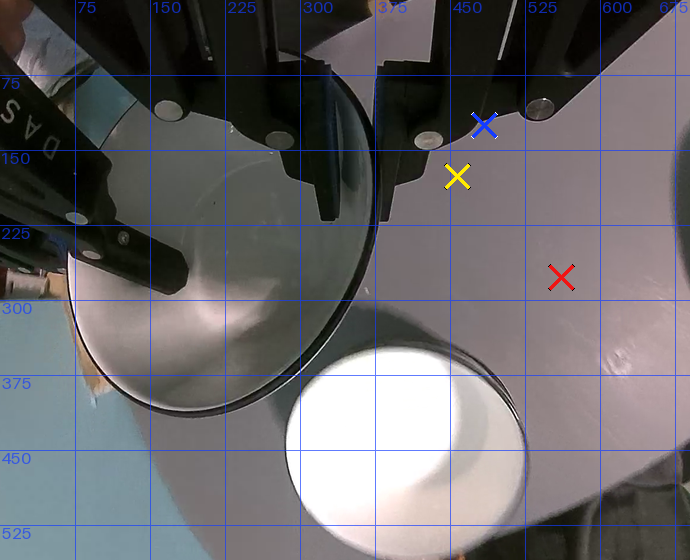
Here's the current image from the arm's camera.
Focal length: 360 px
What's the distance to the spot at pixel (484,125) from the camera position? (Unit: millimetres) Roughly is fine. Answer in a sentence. The depth is 198 millimetres.
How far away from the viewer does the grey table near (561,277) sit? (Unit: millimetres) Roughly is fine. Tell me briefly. Close to 185 millimetres.
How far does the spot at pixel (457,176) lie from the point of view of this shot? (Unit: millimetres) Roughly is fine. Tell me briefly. Close to 206 millimetres.
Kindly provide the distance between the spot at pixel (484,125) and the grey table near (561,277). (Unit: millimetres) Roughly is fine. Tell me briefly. Best guess: 103 millimetres.
